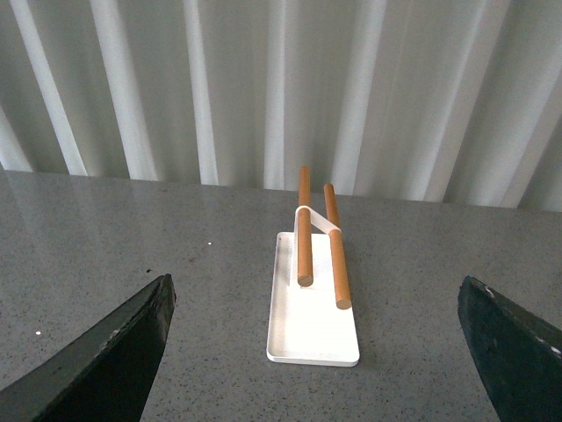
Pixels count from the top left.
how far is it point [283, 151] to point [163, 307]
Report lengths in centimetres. Estimated: 63.0 cm.
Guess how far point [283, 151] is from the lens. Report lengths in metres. I'd say 0.702 m.
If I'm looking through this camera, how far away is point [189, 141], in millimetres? Roughly 751 mm.
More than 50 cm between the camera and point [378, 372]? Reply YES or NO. NO
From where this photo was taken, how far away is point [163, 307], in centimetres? About 9.2 cm.
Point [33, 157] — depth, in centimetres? Point [33, 157] sits about 78.8 cm away.
